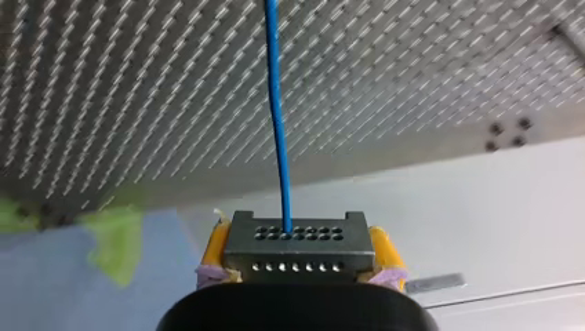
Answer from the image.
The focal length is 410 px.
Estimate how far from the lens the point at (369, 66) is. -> 35.5 centimeters
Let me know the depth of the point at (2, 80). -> 32.5 centimeters
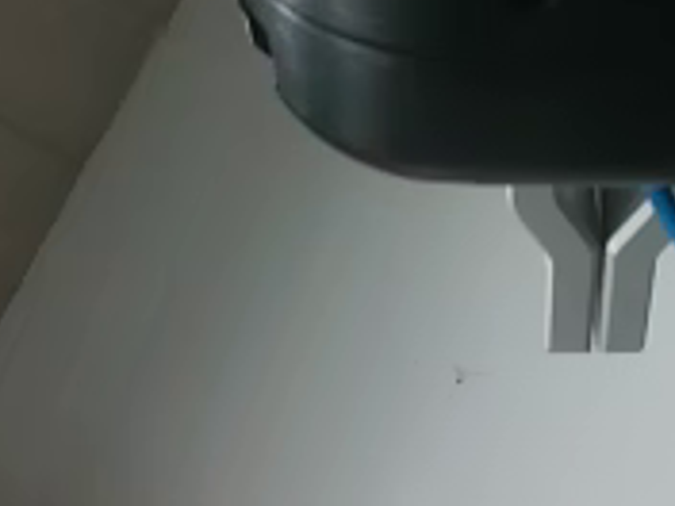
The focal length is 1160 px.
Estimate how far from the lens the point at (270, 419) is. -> 158.5 centimeters
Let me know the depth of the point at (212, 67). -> 214.9 centimeters
